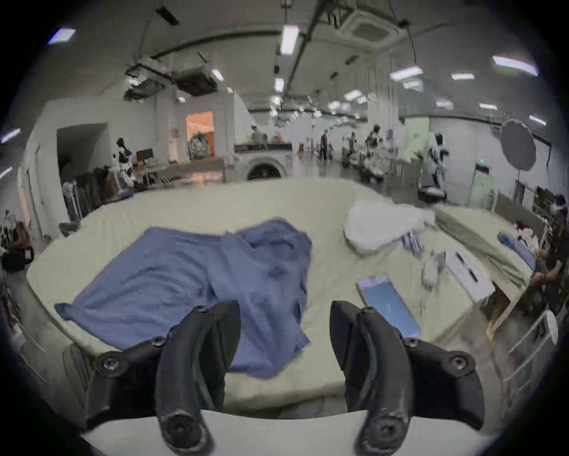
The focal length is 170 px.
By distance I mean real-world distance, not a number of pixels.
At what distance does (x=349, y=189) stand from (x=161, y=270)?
94.7cm

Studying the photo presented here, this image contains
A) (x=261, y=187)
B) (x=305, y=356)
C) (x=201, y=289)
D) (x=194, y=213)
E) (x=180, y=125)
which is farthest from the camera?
(x=180, y=125)

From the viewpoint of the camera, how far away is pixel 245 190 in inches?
35.40

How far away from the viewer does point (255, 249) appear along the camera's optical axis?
1.271 ft

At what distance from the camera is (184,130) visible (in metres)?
5.001

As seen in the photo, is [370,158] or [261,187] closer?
[261,187]

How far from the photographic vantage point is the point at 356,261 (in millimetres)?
361

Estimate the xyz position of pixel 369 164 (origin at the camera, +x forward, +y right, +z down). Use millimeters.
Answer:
(3830, 2216, -1668)

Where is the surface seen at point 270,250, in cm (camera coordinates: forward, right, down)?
(38.8, -3.3, 5.2)

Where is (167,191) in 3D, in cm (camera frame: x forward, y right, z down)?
(99.0, -82.4, -25.6)

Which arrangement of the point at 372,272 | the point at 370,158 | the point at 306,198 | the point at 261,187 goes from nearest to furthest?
1. the point at 372,272
2. the point at 306,198
3. the point at 261,187
4. the point at 370,158

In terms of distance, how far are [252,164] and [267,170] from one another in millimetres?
161

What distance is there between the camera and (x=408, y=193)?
10.847 ft

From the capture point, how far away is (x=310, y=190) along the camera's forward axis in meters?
0.888

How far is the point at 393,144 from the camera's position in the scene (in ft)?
17.003

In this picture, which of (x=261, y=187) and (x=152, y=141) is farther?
(x=152, y=141)

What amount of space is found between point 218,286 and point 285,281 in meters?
0.120

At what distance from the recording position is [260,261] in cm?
34.8

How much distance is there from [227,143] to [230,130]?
52.6cm

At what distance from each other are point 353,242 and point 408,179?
203.52 inches

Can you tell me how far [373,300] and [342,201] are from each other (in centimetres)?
53.6

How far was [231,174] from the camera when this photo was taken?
157.7cm

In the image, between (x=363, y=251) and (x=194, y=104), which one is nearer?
(x=363, y=251)
